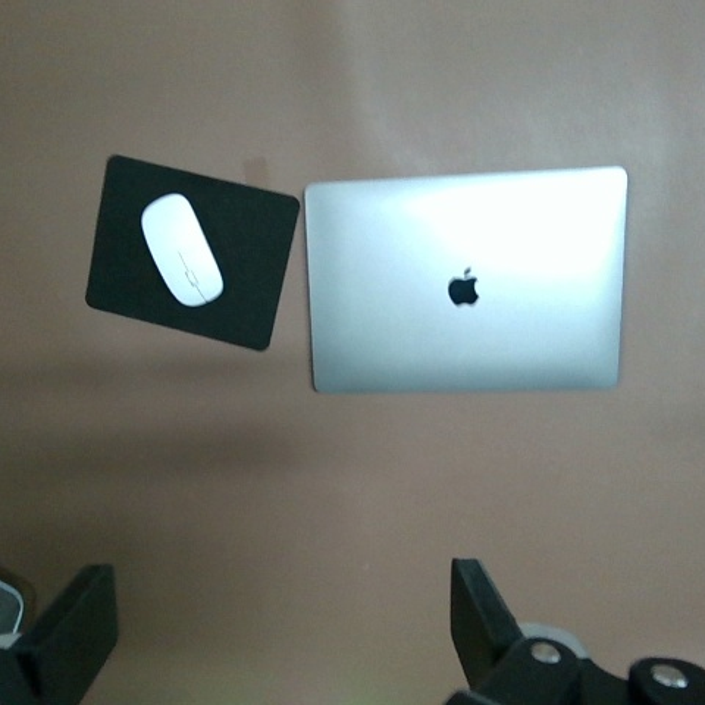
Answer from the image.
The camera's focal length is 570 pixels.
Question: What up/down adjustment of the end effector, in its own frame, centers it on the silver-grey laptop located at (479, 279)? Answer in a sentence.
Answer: In the tool frame, the up-or-down offset from the tool line to the silver-grey laptop located at (479, 279) is 4.1 inches up.

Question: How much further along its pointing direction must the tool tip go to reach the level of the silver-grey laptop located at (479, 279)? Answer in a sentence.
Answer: Along where the gripper points, the separation between its tips and the silver-grey laptop located at (479, 279) is 15.9 inches.

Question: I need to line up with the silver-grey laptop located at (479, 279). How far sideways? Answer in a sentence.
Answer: To be in line with the silver-grey laptop located at (479, 279), the fingertips should slide 6.4 inches to the right.

